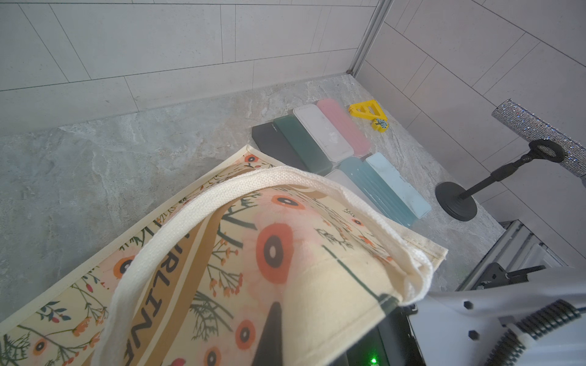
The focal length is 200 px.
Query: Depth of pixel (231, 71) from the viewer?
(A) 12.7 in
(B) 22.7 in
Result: B
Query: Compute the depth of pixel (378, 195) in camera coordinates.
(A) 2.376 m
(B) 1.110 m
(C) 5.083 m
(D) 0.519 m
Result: D
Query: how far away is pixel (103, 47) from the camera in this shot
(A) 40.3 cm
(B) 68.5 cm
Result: A
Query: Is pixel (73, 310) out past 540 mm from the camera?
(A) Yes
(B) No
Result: B
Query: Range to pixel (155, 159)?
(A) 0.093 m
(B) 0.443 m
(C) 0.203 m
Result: B
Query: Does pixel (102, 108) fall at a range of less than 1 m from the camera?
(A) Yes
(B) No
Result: A
